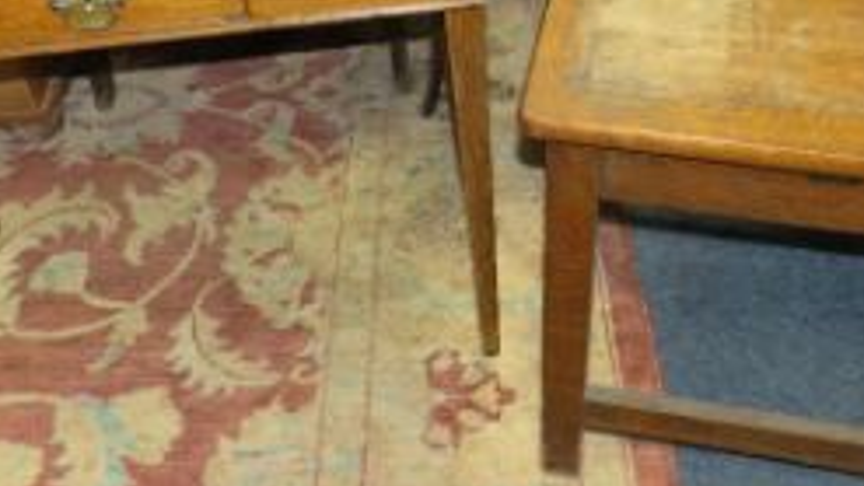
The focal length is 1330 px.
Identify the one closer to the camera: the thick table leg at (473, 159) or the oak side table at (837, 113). oak side table
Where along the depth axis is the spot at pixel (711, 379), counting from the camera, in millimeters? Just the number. 1703
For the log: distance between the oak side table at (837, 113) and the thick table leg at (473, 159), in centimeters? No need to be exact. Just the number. 44
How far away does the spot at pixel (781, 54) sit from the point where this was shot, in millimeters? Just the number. 1230
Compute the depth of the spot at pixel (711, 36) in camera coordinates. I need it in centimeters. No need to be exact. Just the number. 125
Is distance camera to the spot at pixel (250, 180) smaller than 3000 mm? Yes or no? Yes.
